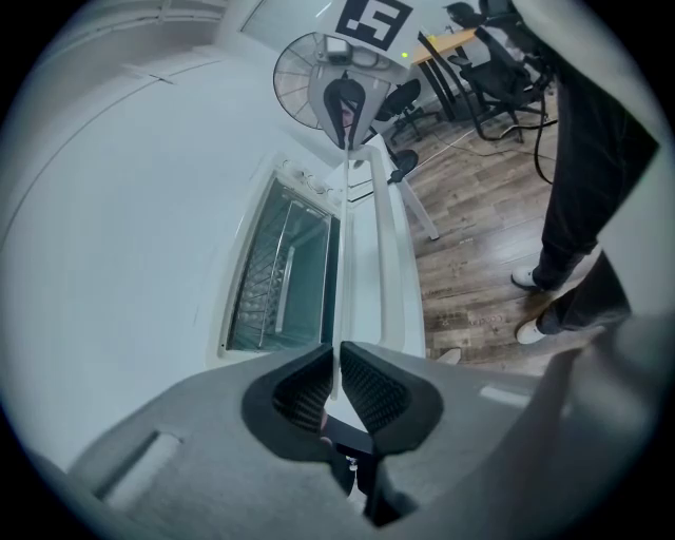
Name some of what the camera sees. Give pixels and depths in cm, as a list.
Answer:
- door [359, 265]: 38.0 cm

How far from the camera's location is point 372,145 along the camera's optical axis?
529 mm

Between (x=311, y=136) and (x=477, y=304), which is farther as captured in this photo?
(x=311, y=136)

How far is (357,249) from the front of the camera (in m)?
0.40

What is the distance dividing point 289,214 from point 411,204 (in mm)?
690

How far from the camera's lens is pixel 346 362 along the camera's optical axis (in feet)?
0.32

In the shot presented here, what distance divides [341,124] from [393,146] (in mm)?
1998

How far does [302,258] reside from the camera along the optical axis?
1.500ft

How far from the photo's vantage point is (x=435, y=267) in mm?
961

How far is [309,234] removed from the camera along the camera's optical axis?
443 mm

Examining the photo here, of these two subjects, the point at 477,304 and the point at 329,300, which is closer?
the point at 329,300

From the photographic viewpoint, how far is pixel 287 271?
485 mm

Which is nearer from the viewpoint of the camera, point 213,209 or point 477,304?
point 213,209

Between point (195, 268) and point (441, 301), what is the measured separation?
1.28m

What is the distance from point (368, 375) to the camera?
7.7 centimetres

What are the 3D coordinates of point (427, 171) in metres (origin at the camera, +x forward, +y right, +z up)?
(1.165, 0.803, 0.860)

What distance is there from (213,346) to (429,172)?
1661mm

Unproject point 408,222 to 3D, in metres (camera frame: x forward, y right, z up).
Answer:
(1.195, 0.582, 0.378)
